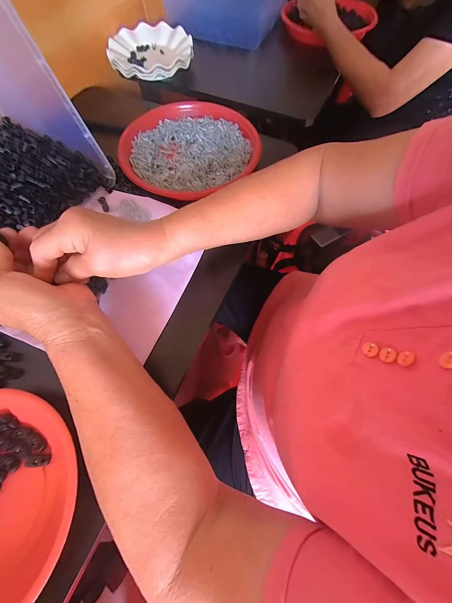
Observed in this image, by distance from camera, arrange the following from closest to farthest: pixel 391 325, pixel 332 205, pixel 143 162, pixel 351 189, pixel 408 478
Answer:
pixel 408 478 < pixel 391 325 < pixel 351 189 < pixel 332 205 < pixel 143 162

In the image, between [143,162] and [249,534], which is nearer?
[249,534]

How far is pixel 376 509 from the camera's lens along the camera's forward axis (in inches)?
5.45

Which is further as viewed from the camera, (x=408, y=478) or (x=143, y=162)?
(x=143, y=162)

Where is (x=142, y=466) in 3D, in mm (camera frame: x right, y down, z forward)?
(-68, 134, 185)

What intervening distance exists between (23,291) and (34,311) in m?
0.02

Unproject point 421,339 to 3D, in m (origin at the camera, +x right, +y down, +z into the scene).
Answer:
(0.143, 0.027, 0.166)

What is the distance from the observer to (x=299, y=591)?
132mm

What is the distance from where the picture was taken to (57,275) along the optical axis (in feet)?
0.77

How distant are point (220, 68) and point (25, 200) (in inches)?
23.02

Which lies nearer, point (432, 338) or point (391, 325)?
point (432, 338)

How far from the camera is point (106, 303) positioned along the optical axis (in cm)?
30.1

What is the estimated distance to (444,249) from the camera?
0.565 ft

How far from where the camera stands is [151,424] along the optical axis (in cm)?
20.0

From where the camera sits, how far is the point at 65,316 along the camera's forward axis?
0.660ft

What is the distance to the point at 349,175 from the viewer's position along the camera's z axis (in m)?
0.25

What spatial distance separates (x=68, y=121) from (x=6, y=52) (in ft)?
0.24

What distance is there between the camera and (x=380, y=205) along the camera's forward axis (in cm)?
23.1

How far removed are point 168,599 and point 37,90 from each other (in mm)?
531

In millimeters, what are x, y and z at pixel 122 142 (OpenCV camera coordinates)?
(-181, -278, 398)

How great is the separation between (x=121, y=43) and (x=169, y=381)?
2.421ft

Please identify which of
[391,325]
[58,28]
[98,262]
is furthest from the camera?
[58,28]

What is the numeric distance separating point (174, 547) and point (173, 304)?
8.87 inches
